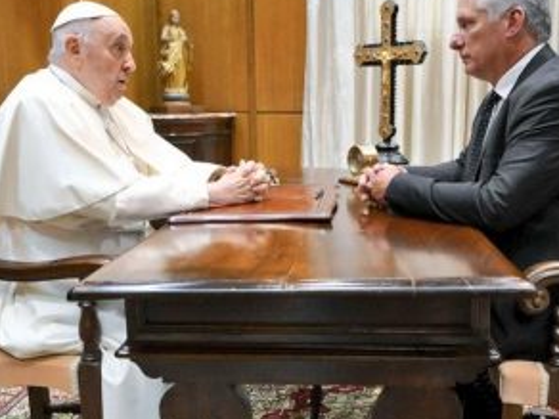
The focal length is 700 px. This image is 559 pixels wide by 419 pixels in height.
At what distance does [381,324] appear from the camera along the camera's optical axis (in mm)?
1148

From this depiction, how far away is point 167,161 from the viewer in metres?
2.30

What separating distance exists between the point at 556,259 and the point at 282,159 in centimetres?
350

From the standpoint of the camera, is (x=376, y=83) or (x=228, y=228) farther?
(x=376, y=83)

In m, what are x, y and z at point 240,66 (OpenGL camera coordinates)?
(-0.27, 1.00, -4.99)

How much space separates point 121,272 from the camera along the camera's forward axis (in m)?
1.17

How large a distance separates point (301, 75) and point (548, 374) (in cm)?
368

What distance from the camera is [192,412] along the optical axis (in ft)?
4.05

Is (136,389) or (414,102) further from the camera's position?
(414,102)

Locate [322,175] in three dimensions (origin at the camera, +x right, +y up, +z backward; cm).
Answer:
(16, 13, -263)

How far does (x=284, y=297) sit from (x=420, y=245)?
389mm

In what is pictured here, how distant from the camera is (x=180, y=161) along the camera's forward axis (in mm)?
2367

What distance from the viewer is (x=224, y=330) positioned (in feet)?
3.79

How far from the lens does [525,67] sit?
1810 mm

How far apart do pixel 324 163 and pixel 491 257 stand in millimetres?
3701

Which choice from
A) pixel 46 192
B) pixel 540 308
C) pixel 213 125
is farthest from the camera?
pixel 213 125

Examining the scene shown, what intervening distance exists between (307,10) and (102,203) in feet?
11.2

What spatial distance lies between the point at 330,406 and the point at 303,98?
2781 millimetres

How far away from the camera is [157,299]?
1125 millimetres

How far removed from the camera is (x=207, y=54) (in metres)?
5.00

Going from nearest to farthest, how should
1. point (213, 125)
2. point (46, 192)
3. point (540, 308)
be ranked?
1. point (540, 308)
2. point (46, 192)
3. point (213, 125)

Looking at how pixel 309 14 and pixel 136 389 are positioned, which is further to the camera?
pixel 309 14

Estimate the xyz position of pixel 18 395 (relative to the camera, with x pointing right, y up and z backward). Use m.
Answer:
(-1.04, -0.74, -2.79)
